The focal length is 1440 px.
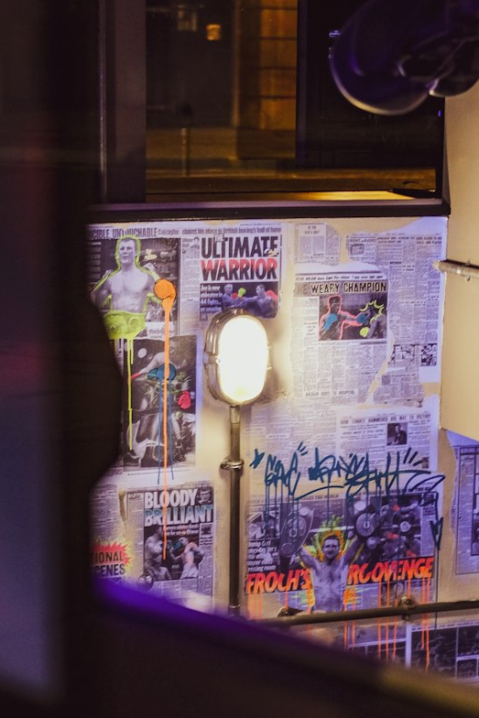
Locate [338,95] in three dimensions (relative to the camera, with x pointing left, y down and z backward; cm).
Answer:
(-24, -65, -356)

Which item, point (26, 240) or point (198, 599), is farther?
point (198, 599)

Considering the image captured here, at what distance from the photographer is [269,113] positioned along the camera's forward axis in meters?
3.67

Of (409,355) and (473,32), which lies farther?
(409,355)

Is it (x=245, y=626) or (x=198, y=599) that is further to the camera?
(x=198, y=599)

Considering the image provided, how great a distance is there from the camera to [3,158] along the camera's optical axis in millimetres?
3064

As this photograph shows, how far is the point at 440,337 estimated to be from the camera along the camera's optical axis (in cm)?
408

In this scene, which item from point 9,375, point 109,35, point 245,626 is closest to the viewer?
point 245,626

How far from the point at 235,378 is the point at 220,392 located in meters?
0.06

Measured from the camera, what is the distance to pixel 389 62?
11.0ft

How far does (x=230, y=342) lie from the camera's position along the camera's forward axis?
154 inches

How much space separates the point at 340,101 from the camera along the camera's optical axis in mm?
3578

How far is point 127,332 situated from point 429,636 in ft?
3.96

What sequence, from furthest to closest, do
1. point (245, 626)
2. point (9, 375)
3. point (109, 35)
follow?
point (109, 35) > point (9, 375) > point (245, 626)

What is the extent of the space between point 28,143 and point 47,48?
0.54 meters

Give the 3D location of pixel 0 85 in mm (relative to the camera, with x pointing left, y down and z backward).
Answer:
(531, -608, -3231)

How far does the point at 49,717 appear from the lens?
205 cm

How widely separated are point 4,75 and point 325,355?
50.4 inches

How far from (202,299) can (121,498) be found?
58cm

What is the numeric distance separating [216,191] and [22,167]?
833mm

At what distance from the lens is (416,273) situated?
4.09m

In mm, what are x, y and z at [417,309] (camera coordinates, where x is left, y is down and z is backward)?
(-510, -143, -4130)

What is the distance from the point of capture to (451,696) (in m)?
2.09
